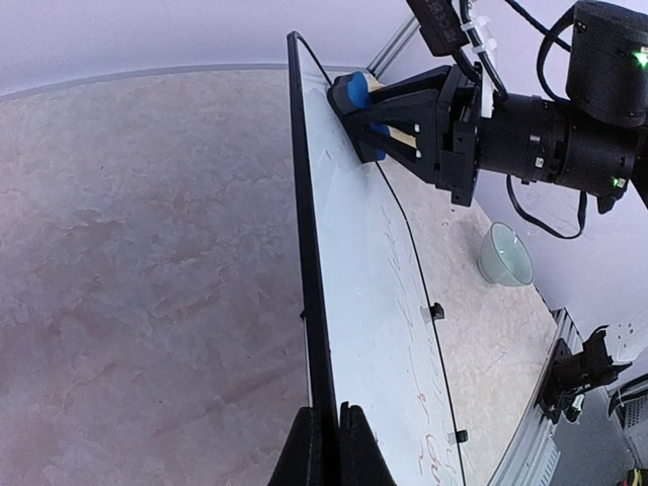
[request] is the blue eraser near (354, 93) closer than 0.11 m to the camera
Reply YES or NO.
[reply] NO
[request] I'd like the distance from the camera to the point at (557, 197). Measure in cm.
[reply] roughly 64.5 cm
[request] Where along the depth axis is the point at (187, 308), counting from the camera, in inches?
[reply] roughly 11.8 in
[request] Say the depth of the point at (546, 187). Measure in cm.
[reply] roughly 65.6 cm
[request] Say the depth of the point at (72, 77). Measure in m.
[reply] roughly 0.360 m
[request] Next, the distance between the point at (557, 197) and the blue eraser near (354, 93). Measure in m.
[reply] roughly 0.623 m
